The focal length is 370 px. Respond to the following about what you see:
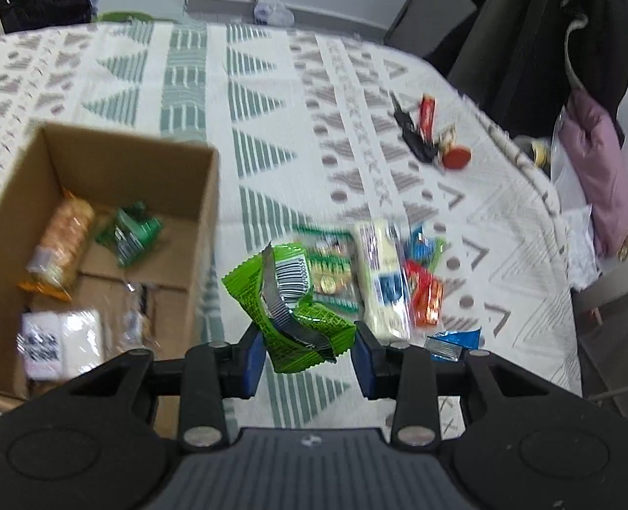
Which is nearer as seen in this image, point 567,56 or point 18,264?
point 18,264

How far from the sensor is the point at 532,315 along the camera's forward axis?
1.287ft

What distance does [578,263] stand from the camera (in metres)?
0.520

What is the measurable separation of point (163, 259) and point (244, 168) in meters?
0.133

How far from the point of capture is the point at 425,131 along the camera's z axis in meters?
0.473

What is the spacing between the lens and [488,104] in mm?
612

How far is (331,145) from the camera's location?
41.7 centimetres

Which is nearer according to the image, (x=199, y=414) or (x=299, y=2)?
(x=199, y=414)

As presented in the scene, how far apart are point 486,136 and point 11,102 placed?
2.229ft

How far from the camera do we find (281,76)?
45.2cm

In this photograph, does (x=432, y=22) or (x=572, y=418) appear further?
(x=432, y=22)

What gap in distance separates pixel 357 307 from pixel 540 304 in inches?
10.21

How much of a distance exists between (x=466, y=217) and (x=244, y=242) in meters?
0.282

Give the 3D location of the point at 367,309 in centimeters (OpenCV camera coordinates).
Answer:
(4.6, 4.7, 31.0)

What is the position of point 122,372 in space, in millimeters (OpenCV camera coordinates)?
(-51, 32, 84)

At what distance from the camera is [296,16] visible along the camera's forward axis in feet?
4.312

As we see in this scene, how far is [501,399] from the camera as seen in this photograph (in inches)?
2.69

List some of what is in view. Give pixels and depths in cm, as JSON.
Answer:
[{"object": "green packet", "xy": [294, 307], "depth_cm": 13.9}, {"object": "tablecloth", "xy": [265, 77], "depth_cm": 44.0}]
